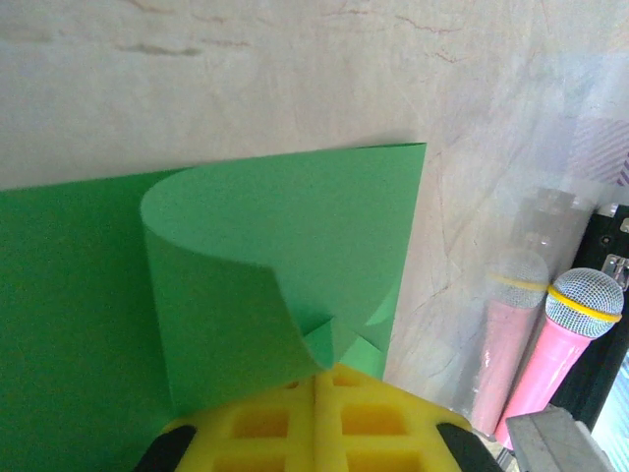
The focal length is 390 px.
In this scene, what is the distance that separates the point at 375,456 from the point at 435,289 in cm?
8.9

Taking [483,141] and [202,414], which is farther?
[483,141]

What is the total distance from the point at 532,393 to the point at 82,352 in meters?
0.384

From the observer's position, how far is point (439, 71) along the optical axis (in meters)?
0.094

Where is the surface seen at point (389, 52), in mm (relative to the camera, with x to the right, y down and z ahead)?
(16, -38, 78)

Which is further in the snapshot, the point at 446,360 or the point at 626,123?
the point at 626,123

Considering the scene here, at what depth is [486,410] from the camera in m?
0.298

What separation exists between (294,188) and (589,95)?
9.28 inches

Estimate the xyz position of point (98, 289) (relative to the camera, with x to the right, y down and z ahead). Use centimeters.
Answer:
(-2.8, 0.7, 5.0)

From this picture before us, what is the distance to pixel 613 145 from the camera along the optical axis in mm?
354

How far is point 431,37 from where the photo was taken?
8.7 cm

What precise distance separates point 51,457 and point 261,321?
0.117 ft

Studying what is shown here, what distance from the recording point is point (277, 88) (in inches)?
2.39

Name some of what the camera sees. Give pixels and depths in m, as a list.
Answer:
- paper (286, 247): 0.072 m

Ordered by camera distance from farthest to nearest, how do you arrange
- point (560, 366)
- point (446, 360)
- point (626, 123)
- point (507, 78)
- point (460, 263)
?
point (626, 123) > point (560, 366) > point (446, 360) > point (460, 263) > point (507, 78)

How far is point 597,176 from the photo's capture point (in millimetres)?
341

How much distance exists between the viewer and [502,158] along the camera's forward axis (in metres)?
0.146

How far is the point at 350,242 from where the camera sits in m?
0.085
